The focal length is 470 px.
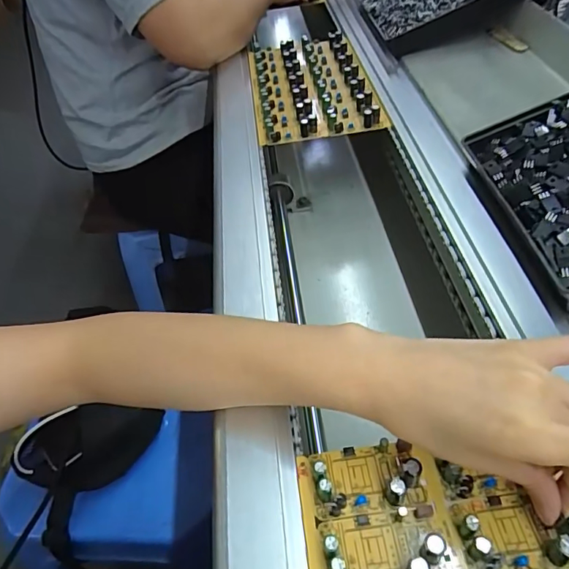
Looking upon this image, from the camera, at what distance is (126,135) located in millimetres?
766

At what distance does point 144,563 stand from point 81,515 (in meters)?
0.10

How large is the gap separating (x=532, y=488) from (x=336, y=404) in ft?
0.33

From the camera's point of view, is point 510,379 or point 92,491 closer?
point 510,379

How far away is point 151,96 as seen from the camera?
751 mm

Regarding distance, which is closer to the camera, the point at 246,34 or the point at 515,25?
the point at 515,25

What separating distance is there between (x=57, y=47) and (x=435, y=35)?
1.848 feet

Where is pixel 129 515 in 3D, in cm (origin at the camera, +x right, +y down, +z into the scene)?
(-17.8, 26.5, 54.0)

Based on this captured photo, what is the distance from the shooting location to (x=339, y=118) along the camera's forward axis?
0.54m

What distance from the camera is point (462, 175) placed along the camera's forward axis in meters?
0.44

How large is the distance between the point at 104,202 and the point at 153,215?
0.302 ft

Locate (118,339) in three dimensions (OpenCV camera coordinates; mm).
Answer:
(-108, 36, 306)

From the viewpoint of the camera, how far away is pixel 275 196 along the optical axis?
587 mm

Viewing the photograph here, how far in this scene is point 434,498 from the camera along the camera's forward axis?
261mm

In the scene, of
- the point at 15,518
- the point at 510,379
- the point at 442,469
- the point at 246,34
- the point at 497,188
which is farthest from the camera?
the point at 246,34

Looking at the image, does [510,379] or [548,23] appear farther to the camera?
[548,23]

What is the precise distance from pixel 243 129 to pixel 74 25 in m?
0.29

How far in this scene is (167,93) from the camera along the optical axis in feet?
2.48

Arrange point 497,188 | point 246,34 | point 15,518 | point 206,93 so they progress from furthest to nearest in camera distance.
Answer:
point 206,93, point 246,34, point 15,518, point 497,188

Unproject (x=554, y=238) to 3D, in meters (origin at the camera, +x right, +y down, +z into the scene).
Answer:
(0.190, -0.032, 0.333)

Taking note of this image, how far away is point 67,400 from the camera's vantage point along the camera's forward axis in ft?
1.00

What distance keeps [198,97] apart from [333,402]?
2.143ft

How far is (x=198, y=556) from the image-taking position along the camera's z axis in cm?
54.3
